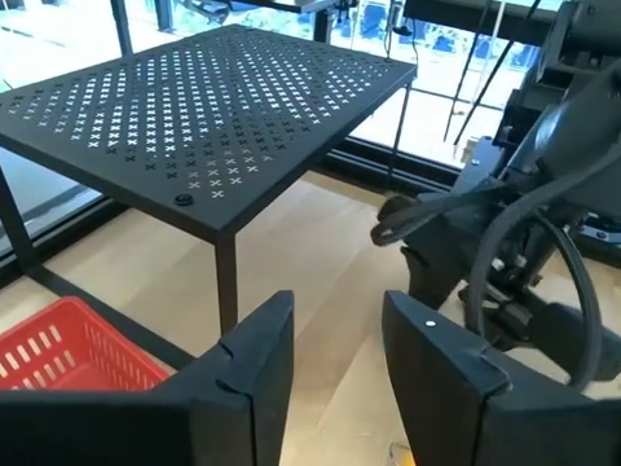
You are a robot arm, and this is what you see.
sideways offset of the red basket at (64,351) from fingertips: left: 17 cm
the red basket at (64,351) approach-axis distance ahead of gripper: 15 cm
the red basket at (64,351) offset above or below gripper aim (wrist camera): down: 12 cm
